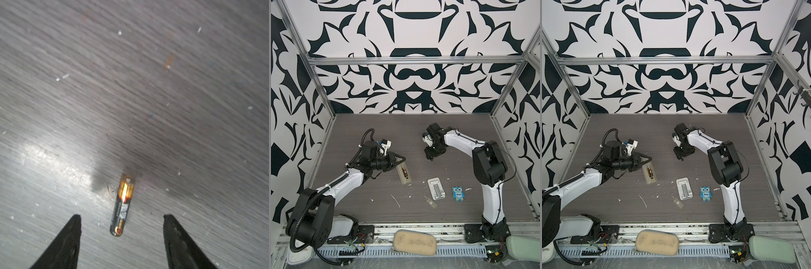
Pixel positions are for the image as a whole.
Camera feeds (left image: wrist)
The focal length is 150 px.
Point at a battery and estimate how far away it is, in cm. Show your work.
Position in the image: (122, 204)
Edge pixels: (115, 235), (128, 175)
Apparent span = sqrt((128 - 115)^2 + (235 - 175)^2) = 61 px
Actual span: about 4.5 cm
Depth = focal length * actual span / apparent span = 150 * 4.5 / 61 = 11.1 cm
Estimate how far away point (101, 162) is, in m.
0.108
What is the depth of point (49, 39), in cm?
8.9
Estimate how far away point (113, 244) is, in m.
0.125
